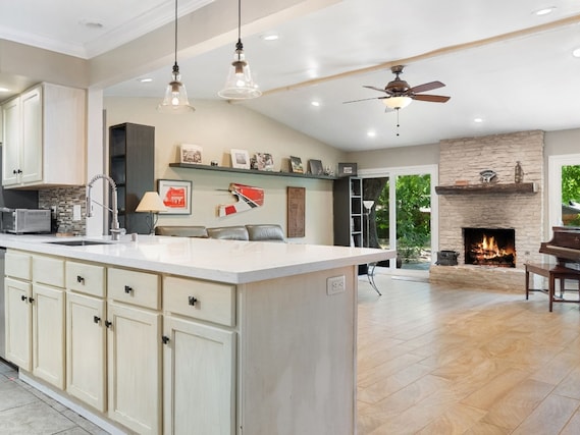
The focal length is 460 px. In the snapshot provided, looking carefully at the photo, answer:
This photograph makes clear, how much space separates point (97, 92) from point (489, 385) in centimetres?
391

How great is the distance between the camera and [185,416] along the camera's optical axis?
182cm

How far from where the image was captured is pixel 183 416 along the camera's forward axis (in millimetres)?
1826

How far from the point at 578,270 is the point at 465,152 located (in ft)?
9.63

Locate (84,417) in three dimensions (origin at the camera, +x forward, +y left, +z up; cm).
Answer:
(251, 114, -111)

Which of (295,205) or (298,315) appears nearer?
(298,315)

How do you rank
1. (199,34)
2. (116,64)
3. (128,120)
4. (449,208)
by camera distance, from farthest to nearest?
(449,208)
(128,120)
(116,64)
(199,34)

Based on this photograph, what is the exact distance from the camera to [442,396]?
115 inches

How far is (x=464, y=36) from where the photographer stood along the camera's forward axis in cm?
450

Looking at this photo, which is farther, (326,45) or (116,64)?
(326,45)

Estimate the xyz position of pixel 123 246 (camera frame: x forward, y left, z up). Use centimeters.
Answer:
(278, 102, -17)

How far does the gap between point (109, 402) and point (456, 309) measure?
464cm

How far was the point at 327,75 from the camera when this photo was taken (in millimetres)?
5957

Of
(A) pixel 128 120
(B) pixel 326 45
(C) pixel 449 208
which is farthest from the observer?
(C) pixel 449 208

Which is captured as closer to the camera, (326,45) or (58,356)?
(58,356)

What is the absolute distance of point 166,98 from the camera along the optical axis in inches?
111

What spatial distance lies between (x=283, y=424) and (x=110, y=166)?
4946 millimetres

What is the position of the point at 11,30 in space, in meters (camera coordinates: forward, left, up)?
(3.46, 2.14, 1.44)

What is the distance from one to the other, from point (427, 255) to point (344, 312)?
704 centimetres

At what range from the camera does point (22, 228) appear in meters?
3.92

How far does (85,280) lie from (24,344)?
963mm

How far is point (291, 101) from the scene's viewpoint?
23.6 feet

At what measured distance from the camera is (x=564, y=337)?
4.41m
